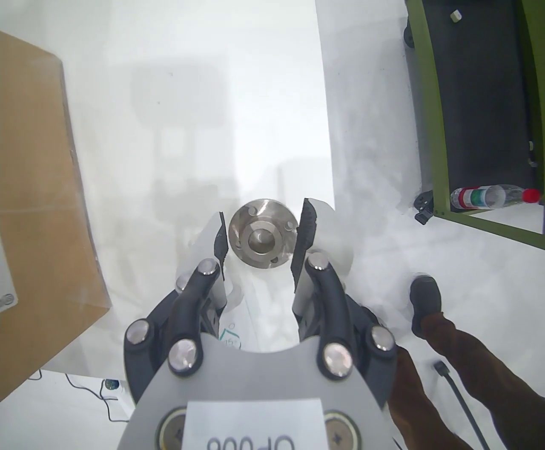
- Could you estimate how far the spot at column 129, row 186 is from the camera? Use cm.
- 17.6 cm
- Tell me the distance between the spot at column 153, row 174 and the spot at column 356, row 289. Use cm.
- 87.2 cm
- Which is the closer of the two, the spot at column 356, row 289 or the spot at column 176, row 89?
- the spot at column 176, row 89
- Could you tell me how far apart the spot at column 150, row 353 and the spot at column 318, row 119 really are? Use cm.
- 15.8 cm
